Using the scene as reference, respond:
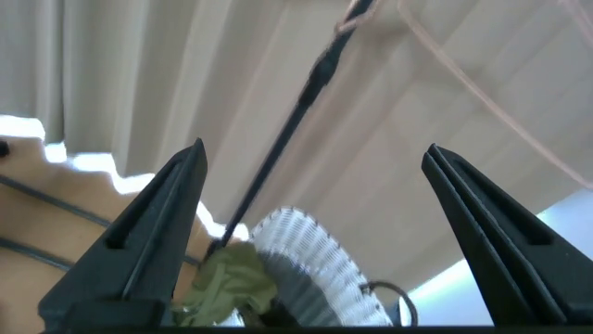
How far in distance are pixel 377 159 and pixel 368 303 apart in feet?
1.455

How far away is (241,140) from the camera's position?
36.14 inches

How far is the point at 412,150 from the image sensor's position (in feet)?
2.960

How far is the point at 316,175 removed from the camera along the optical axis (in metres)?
0.989

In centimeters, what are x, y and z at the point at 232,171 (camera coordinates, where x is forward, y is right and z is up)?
(100.6, -20.9, -1.2)

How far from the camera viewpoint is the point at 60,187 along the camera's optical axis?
0.877 m

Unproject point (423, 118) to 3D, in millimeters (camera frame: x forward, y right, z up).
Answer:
(828, 354, 135)

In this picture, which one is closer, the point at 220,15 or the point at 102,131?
the point at 220,15

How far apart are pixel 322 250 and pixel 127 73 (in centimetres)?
69.4

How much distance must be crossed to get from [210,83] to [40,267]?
0.622 meters

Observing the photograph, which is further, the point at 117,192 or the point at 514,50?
the point at 117,192

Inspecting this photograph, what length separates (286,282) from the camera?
0.799 metres

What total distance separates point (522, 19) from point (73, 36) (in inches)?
41.15

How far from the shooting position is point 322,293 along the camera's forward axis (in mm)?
731

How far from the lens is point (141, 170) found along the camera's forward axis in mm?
1018

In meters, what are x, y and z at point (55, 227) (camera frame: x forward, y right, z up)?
(0.802, -0.646, -0.162)

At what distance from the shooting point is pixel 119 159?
99.4cm

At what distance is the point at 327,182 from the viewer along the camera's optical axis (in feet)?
3.289

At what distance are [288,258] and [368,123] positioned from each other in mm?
428

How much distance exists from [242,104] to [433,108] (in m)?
0.516
